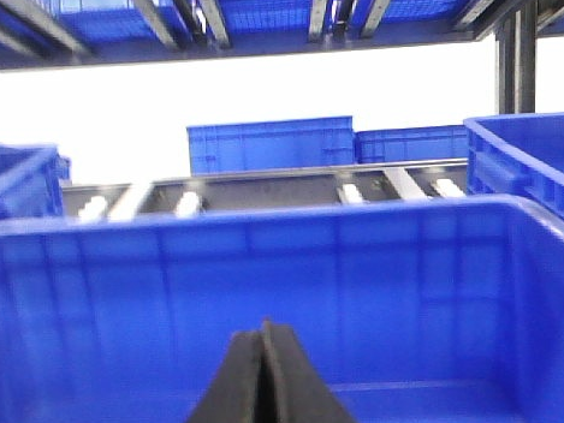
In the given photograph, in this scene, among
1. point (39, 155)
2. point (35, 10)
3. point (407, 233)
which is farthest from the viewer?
point (35, 10)

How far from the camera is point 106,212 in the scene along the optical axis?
1078mm

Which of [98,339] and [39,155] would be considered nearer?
[98,339]

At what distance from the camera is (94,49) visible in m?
2.091

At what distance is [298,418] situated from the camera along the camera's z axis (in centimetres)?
8.1

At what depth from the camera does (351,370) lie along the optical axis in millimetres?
505

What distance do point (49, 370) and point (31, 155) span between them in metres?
0.380

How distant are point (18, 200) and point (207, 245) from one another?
0.284 m

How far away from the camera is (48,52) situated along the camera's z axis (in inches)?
82.20

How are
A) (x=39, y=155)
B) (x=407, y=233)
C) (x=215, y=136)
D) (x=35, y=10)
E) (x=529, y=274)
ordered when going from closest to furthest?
1. (x=529, y=274)
2. (x=407, y=233)
3. (x=39, y=155)
4. (x=215, y=136)
5. (x=35, y=10)

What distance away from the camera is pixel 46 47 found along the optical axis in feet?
6.730

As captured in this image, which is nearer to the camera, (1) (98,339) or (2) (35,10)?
(1) (98,339)

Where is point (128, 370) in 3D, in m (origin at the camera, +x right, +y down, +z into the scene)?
(-0.131, 0.136, 0.500)

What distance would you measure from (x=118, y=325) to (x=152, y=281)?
50 millimetres

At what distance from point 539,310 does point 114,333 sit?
32.5 centimetres

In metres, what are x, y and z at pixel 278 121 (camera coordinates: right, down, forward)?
(-0.010, -0.232, 1.533)

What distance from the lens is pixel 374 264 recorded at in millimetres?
475

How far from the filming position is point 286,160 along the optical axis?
154.3 cm

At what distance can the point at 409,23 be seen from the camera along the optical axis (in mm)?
2131

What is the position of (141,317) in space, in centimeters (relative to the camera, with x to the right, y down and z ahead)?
(-11.6, 8.8, 48.5)

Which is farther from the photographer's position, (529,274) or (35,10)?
(35,10)

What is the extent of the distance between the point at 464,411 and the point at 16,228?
385 millimetres

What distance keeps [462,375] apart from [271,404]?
45.6cm
